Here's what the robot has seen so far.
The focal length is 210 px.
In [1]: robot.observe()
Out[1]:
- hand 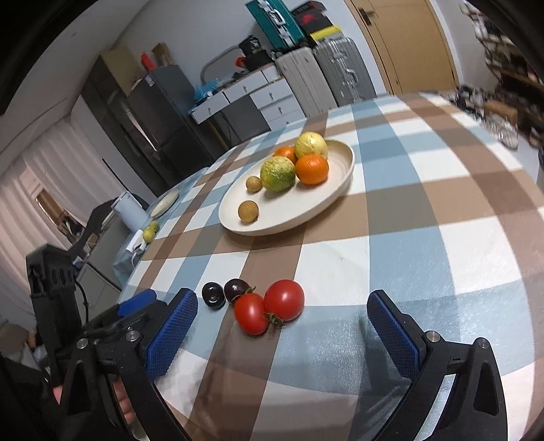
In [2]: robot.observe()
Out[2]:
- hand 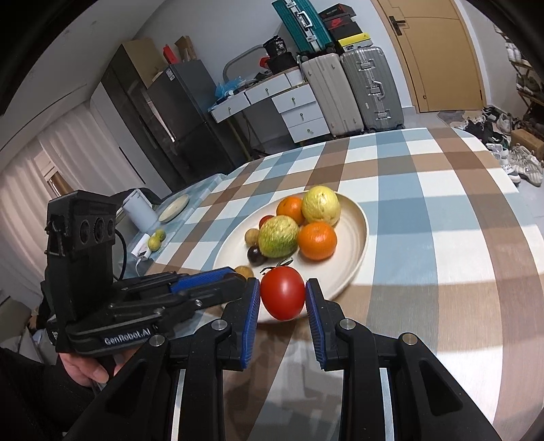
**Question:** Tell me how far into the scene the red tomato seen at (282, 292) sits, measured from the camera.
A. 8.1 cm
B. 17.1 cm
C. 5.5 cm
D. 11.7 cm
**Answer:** D

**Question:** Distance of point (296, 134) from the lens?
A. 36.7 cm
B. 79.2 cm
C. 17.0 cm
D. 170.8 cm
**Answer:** D

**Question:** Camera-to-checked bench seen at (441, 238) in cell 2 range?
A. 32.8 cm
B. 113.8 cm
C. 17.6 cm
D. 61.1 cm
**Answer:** C

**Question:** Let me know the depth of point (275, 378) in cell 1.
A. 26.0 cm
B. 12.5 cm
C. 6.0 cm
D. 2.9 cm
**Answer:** B

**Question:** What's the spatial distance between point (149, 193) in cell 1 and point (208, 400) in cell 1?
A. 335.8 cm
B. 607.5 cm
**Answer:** A

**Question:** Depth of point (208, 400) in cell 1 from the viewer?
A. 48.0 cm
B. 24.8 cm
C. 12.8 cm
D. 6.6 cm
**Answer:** C

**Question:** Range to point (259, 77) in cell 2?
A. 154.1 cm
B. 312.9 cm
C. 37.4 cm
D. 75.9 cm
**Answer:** A

